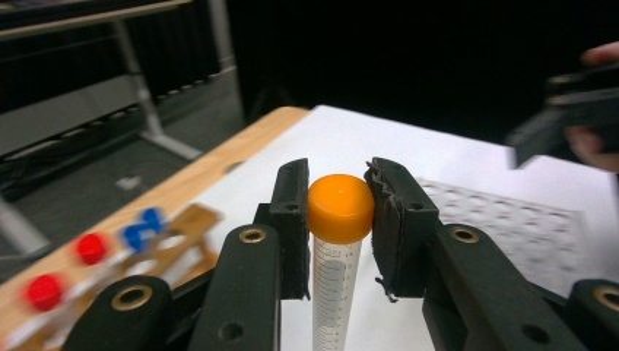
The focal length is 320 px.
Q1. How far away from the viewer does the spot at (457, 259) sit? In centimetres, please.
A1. 6.3 cm

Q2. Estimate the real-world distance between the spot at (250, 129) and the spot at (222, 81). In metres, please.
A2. 2.098 m

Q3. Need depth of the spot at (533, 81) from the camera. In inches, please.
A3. 33.6 in

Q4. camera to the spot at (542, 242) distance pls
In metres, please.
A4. 0.281 m

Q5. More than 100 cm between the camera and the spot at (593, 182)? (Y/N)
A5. N

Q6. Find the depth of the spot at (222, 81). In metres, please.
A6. 2.549 m

